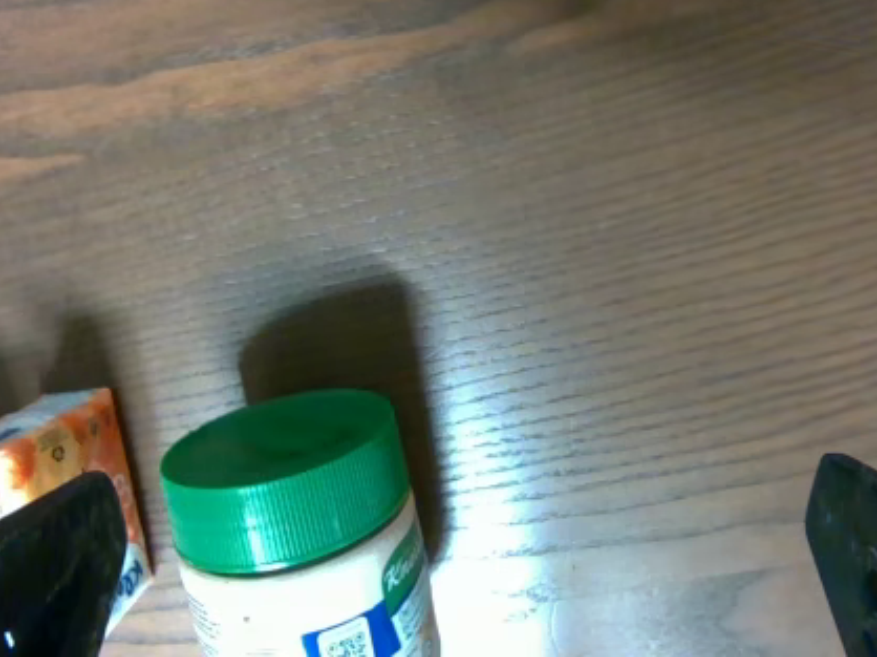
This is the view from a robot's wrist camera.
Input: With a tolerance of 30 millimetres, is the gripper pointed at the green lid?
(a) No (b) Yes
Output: (a)
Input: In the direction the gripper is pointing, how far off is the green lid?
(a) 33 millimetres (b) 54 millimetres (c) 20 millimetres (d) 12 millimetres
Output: (b)
